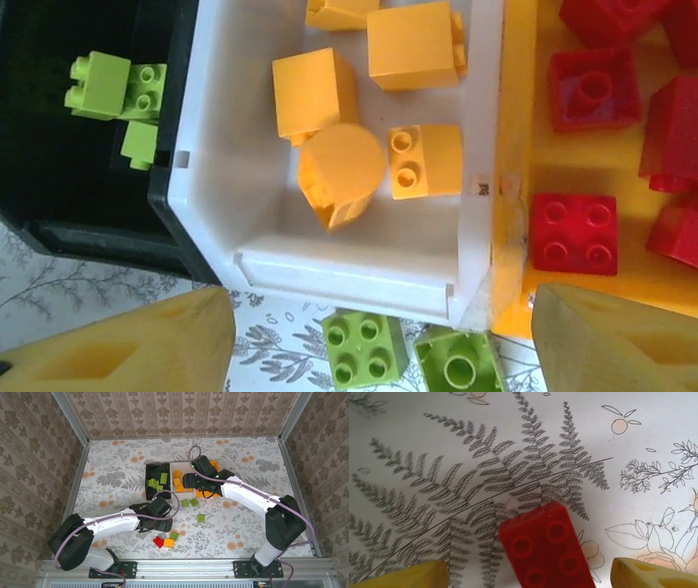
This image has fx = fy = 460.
Which side of the fingers is the white container at pixel (351, 263) on, and how far over? I need it in cm.
Left by 1.1 cm
lateral offset of the orange-yellow container at pixel (526, 30) from the gripper fingers?
(A) right by 4.7 cm (B) left by 4.7 cm
(A) right by 4.7 cm
Would the white container at pixel (351, 263) remain out ahead of the end effector after it moves 10 cm forward?
(A) Yes (B) No
(B) No
I want to know how far the orange-yellow container at pixel (526, 30) is from the camera.
(A) 6.5 cm (B) 14.7 cm (C) 9.7 cm
(B) 14.7 cm
In the eye-in-hand camera, how far vertically is the orange-yellow container at pixel (526, 30) from the gripper's approach line?
(A) up by 4.0 cm (B) down by 4.0 cm
(A) up by 4.0 cm
